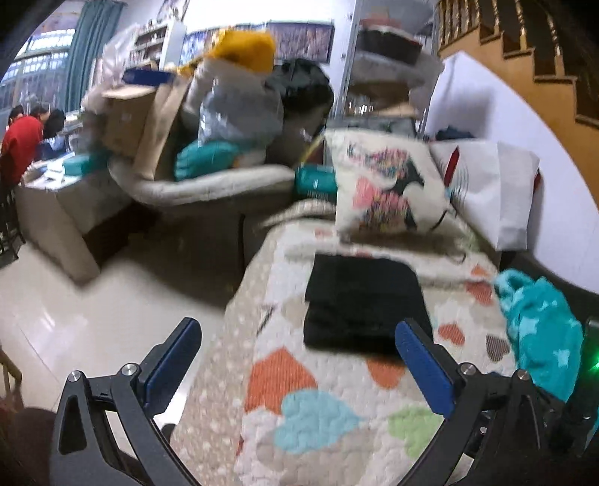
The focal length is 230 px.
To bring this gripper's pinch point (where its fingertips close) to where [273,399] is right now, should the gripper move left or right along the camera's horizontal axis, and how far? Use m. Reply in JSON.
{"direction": "left", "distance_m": 0.029}

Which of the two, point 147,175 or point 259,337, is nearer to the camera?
point 259,337

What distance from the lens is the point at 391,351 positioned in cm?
28.5

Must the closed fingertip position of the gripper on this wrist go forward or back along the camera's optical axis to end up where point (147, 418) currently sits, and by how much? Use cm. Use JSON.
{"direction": "back", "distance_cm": 8.7}

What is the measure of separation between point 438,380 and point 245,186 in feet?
1.945

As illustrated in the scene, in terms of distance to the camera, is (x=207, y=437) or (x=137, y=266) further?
(x=137, y=266)

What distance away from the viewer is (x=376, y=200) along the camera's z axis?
1.682ft

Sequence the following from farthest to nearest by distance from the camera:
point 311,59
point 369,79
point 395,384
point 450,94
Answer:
point 311,59 > point 450,94 > point 369,79 > point 395,384

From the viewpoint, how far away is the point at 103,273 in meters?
0.768

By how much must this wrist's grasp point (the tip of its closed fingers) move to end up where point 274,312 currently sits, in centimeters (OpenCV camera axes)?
(-3.8, 6.0, 22.0)

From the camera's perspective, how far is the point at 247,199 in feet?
1.965

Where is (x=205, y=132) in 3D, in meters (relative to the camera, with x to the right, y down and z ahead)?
(-0.279, -0.356, 0.582)

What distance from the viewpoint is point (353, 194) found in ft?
1.743

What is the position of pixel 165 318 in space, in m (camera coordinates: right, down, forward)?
(-0.464, 0.234, 0.682)

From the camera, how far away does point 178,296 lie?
0.779 metres

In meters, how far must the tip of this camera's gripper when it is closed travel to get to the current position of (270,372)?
0.180

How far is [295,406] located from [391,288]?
214 mm

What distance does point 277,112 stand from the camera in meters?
0.800

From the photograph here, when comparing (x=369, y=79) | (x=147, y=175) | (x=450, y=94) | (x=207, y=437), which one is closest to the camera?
(x=207, y=437)

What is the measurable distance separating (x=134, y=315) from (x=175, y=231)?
60.3cm

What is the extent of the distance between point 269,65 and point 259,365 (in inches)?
40.52

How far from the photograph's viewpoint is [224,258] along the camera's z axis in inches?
39.94

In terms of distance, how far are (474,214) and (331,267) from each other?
0.581m

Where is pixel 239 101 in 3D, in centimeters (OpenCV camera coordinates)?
(-20.8, -52.2, 66.0)

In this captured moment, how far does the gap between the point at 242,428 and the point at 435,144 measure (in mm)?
898

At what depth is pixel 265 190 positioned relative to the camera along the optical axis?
605 mm

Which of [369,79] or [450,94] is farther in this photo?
[450,94]
